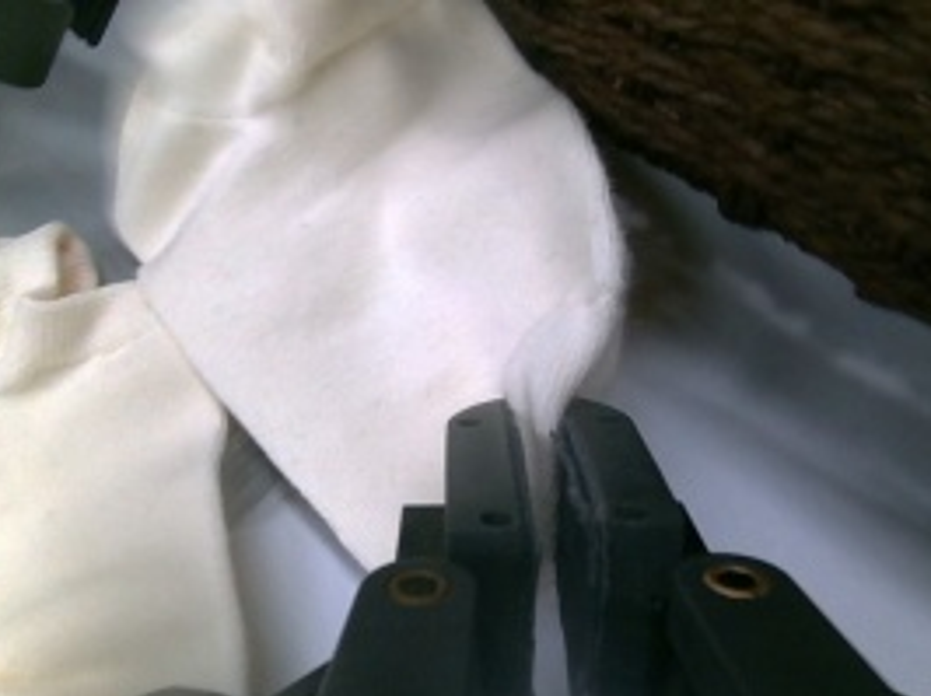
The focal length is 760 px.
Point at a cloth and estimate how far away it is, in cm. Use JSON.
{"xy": [362, 208], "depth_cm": 12.5}
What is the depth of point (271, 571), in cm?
12.5
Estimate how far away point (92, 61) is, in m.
0.20
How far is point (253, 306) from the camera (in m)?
0.12
